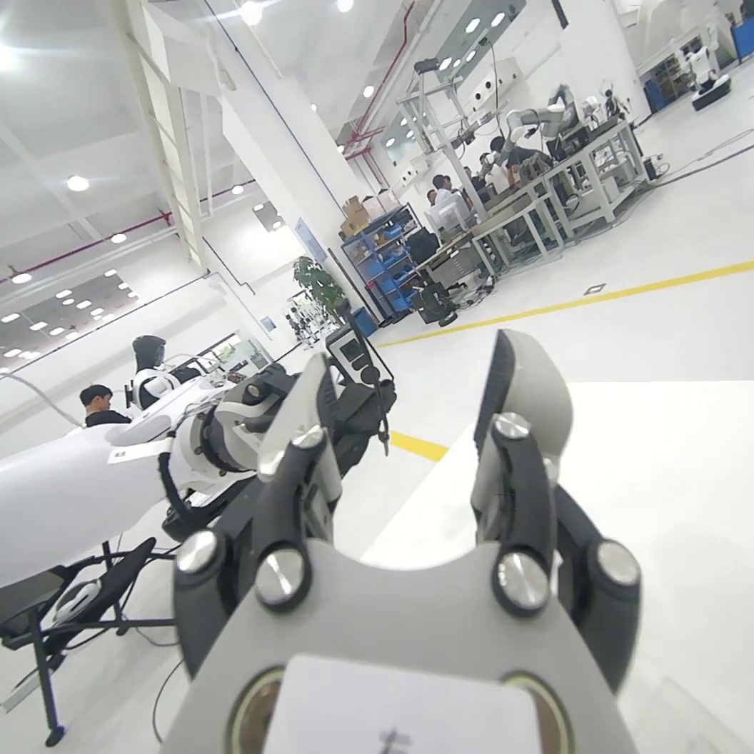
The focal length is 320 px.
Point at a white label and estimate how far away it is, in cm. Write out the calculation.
Position in the image: (334, 705)
Edges: (277, 704), (533, 704)
Size in the image = 533 − 277 = 256 px
True size ≈ 3.4 cm
Distance from the camera = focal length × true size / size in the image = 320 × 3.4 / 256 = 4.2 cm
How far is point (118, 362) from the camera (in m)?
5.152
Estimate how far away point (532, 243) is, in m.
3.969
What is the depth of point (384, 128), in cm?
639.6
